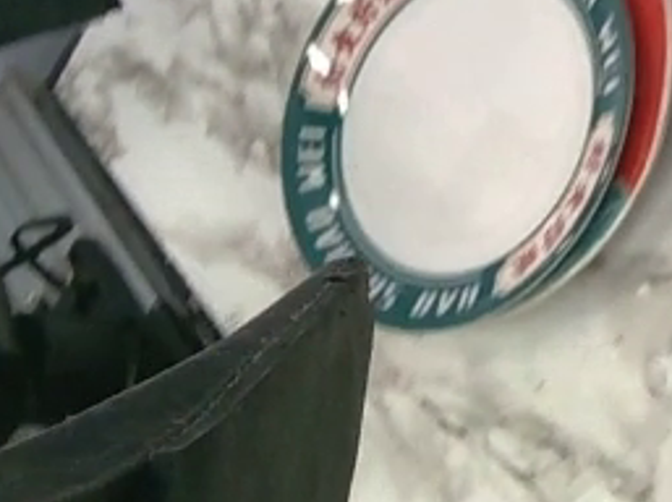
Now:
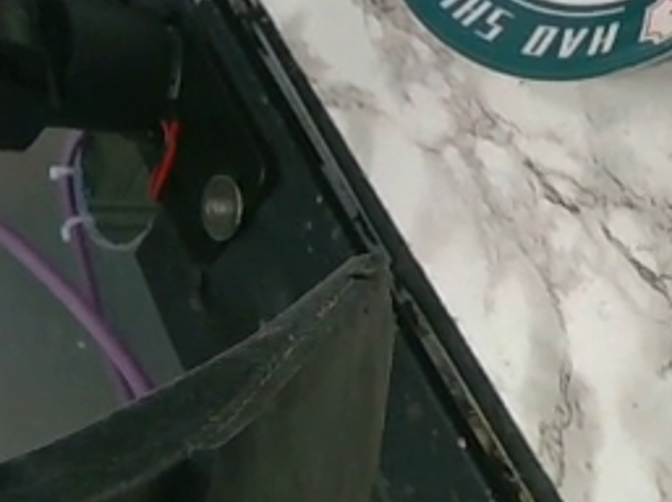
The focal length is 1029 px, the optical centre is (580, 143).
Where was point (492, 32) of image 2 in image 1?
[388, 303]
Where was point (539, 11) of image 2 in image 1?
[421, 283]
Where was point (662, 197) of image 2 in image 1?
[526, 413]
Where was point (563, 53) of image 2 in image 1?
[440, 311]
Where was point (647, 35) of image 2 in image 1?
[498, 290]
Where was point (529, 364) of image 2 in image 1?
out of view
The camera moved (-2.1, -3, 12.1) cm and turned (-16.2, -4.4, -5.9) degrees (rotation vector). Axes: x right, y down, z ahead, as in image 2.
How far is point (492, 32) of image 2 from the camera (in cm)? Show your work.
In image 1: (388, 303)
Lens distortion: small
With the camera's turn undone = (388, 303) rotated by (16.2, 4.4, 5.9) degrees = (469, -6)
Shift in y = -6 − 32 = -38 px
Pixels from centre = -6 − 143 = -149 px
Depth = (focal length × move down − pixels from centre × move ahead) / shift = (1029 × (-3) − (-149) × 12.1) / (-38) = (-3087 − (-1802.9)) / (-38) = -1284.1 / (-38) = 33.8 cm
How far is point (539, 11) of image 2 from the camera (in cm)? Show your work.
In image 1: (421, 283)
Lens distortion: small
With the camera's turn undone = (421, 283) rotated by (16.2, 4.4, 5.9) degrees = (503, -22)
Shift in x = 503 − 539 = -36 px
Pixels from centre = 503 − 580 = -77 px
Depth = (focal length × move right − pixels from centre × move ahead) / shift = (1029 × (-2.1) − (-77) × 12.1) / (-36) = (-2160.9 − (-931.7)) / (-36) = -1229.2 / (-36) = 34.1 cm
